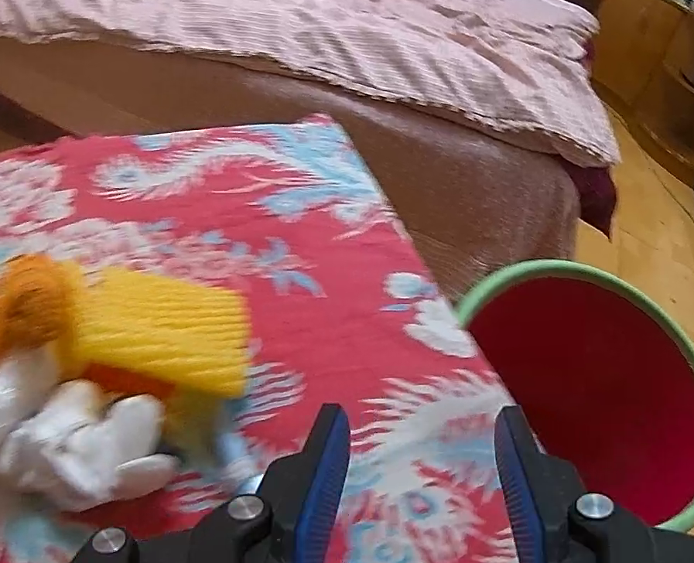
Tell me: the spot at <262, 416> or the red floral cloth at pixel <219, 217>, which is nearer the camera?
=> The spot at <262, 416>
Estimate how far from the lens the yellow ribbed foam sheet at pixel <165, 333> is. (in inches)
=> 7.6 in
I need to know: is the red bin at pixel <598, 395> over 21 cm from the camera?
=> Yes
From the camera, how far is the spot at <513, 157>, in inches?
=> 26.6 in
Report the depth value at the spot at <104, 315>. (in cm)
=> 18.4 cm
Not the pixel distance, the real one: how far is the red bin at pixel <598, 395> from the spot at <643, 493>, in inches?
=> 4.7 in
